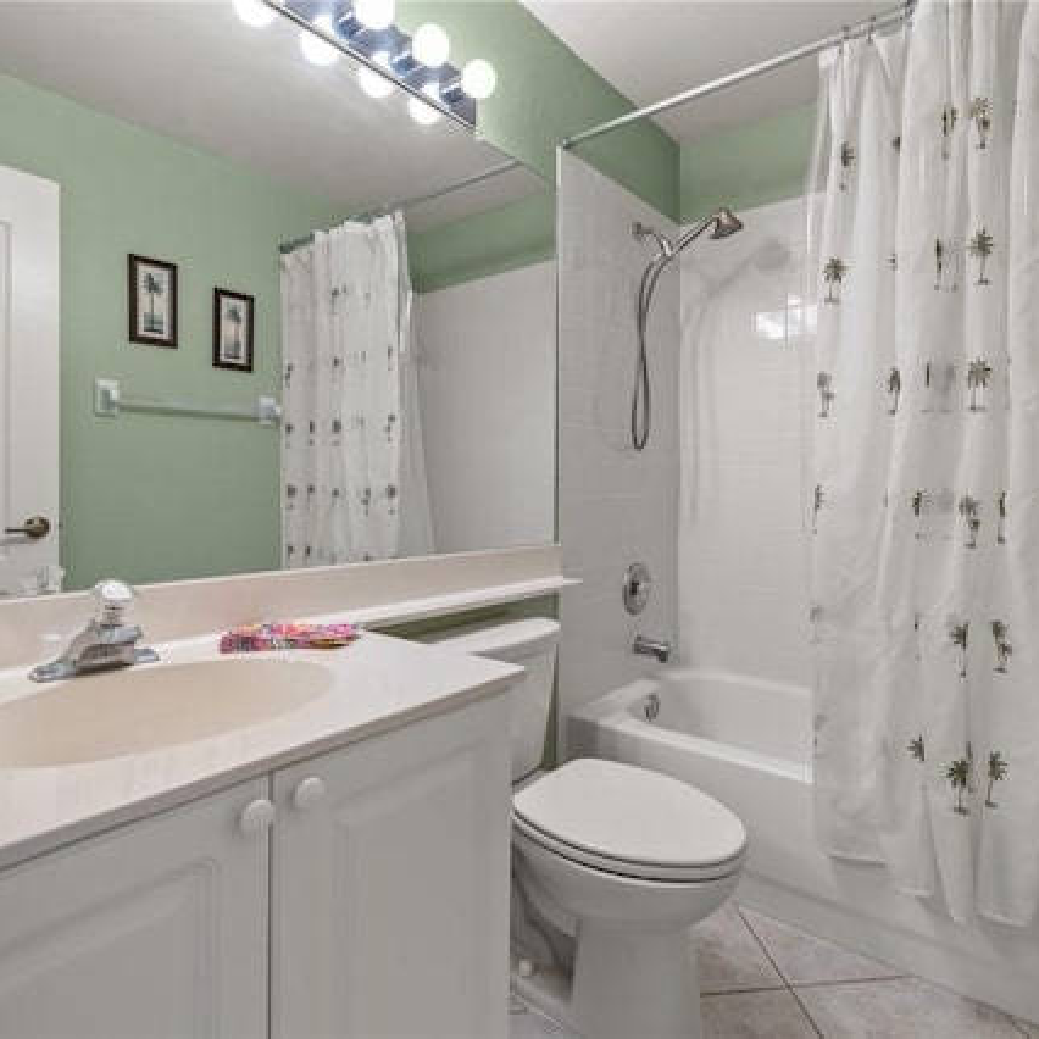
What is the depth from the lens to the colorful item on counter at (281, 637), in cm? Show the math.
Opposite edges: (219, 639), (360, 632)
Real size across the view ≈ 22.9 cm
Apparent size = √((360 - 219)² + (639 - 632)²) = 141 px
Focal length ≈ 660 px
Distance = focal length × real size / apparent size = 660 × 22.9 / 141 = 107.2 cm
